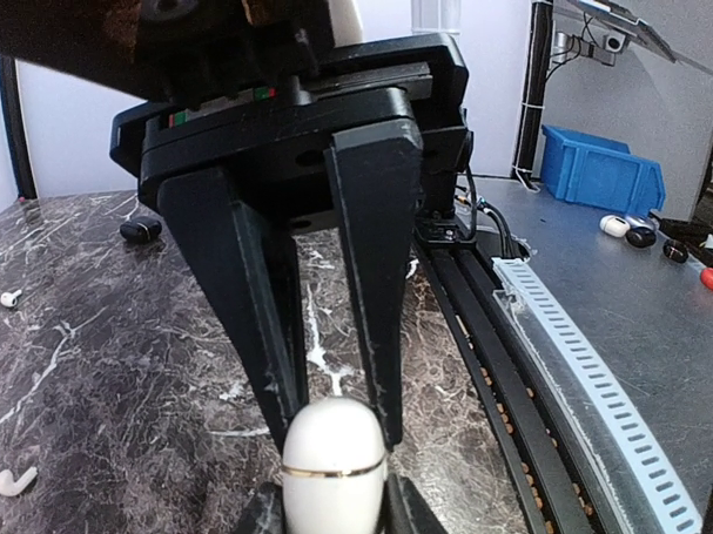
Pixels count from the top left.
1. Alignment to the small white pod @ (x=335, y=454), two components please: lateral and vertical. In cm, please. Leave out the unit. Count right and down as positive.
-0.1, -2.4
